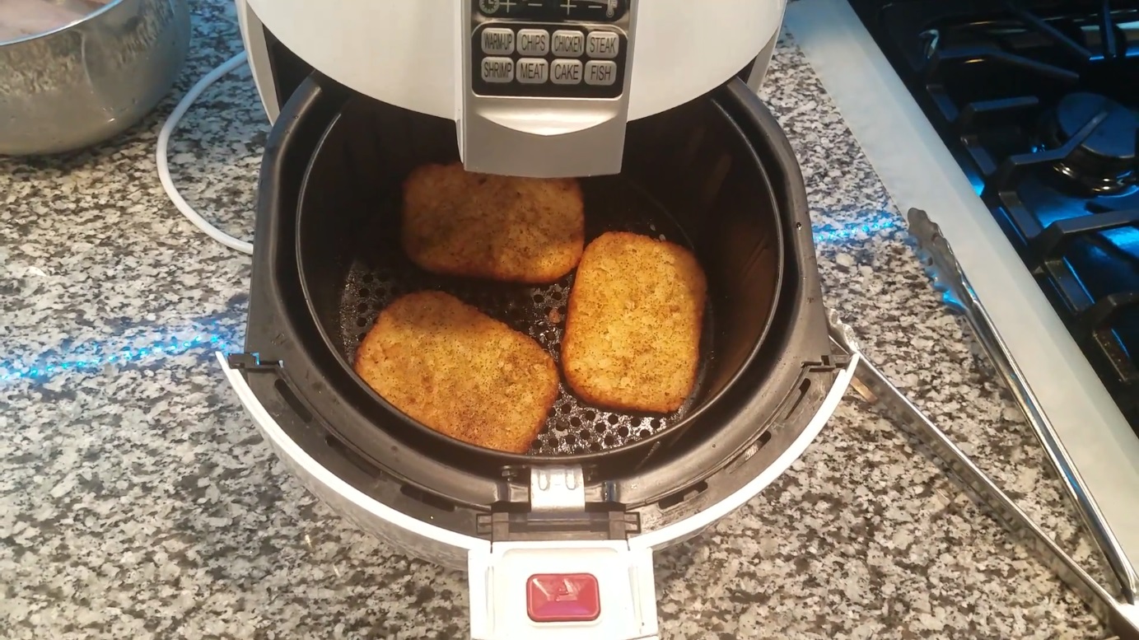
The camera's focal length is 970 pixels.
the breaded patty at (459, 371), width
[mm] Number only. 62
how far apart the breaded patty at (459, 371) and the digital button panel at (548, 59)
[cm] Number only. 20.2
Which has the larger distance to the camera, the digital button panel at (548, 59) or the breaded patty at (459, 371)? breaded patty
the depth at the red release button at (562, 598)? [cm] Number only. 32.9
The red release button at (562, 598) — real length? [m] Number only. 0.025
